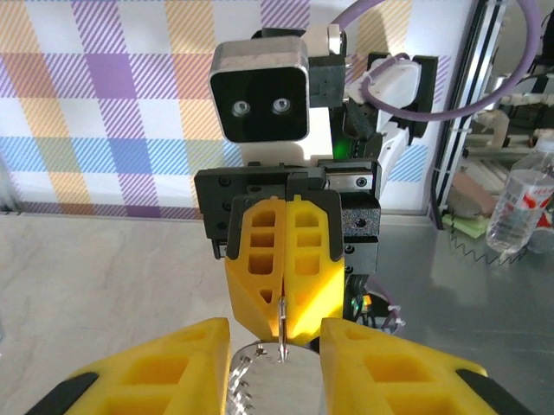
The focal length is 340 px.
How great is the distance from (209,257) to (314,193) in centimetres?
53.2

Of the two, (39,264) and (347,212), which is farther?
(39,264)

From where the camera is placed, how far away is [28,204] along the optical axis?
0.876m

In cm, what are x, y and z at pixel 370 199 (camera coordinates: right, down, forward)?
(5.5, -0.5, 19.1)

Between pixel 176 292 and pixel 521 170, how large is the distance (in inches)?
25.59

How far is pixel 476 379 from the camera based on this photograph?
61 millimetres

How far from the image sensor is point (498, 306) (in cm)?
55.4

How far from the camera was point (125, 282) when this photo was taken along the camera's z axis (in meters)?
0.606

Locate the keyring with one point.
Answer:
(281, 339)

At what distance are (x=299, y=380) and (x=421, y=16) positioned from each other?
26.18 inches

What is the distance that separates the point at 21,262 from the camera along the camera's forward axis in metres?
0.650

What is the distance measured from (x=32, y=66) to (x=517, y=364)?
39.46 inches

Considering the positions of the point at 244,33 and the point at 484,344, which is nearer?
the point at 484,344

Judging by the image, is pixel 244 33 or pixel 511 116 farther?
pixel 511 116

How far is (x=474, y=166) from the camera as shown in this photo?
40.03 inches

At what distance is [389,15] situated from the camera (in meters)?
0.595

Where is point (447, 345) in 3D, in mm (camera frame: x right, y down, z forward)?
(257, 201, 494)

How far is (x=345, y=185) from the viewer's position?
7.38 inches
